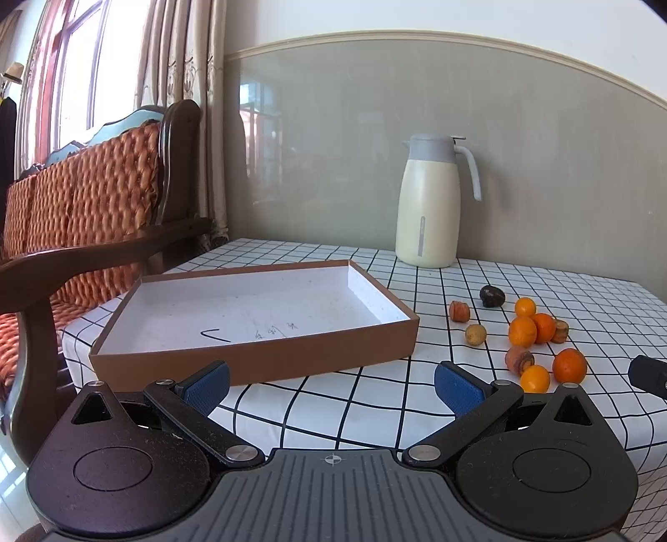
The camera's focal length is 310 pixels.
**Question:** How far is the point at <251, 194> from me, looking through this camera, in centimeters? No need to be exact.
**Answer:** The point at <251, 194> sits about 82 cm away.

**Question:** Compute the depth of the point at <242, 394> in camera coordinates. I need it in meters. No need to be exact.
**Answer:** Around 0.27 m.

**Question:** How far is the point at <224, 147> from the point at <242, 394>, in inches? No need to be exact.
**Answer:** About 30 in apart.

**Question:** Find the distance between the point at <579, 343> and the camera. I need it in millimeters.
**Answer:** Approximately 325 mm.

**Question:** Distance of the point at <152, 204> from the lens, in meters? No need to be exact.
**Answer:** That's 0.67 m.

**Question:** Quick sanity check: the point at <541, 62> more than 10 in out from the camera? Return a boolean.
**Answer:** true

